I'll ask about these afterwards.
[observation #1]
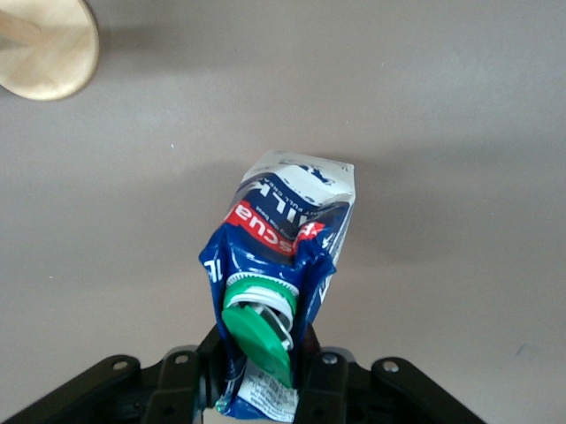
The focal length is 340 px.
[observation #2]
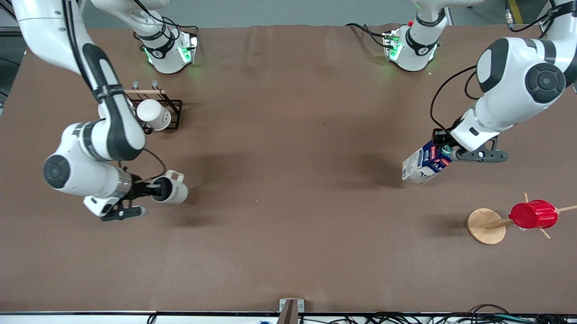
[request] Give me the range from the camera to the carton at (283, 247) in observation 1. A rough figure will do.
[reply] ~13cm
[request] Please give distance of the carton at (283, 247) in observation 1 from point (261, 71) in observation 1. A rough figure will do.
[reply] ~29cm
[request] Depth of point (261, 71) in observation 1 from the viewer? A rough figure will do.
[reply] ~37cm
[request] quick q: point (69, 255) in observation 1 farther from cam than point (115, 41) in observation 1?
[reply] yes
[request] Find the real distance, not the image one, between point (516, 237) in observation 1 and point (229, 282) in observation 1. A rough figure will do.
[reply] ~42cm
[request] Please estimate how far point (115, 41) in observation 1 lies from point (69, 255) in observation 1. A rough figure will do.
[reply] ~26cm
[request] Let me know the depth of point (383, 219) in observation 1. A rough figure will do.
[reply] ~41cm
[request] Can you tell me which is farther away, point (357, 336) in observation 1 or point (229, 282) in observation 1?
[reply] point (357, 336) in observation 1
